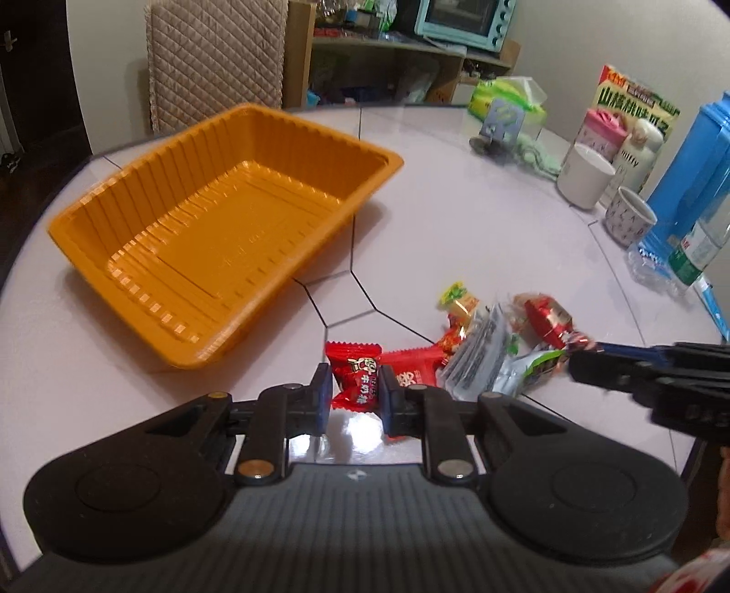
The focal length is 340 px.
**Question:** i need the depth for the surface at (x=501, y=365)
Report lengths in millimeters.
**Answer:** 232 mm

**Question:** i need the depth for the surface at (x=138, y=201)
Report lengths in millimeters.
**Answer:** 274 mm

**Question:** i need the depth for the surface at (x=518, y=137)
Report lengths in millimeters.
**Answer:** 506 mm

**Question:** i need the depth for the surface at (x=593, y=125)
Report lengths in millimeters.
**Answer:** 449 mm

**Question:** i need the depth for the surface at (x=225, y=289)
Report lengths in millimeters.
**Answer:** 266 mm

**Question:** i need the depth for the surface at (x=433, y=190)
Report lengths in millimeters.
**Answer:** 409 mm

